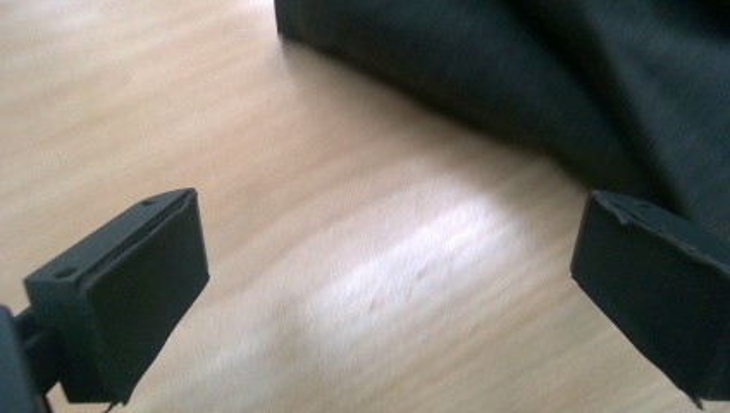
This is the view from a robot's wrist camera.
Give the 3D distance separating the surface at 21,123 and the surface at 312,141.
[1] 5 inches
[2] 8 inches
[1]
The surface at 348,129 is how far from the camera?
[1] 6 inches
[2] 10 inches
[1]
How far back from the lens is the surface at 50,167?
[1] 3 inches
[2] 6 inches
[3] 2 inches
[2]
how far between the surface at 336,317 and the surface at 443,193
2 inches
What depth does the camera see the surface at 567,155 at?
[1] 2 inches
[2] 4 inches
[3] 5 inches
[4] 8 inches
[3]
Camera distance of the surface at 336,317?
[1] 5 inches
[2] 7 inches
[1]
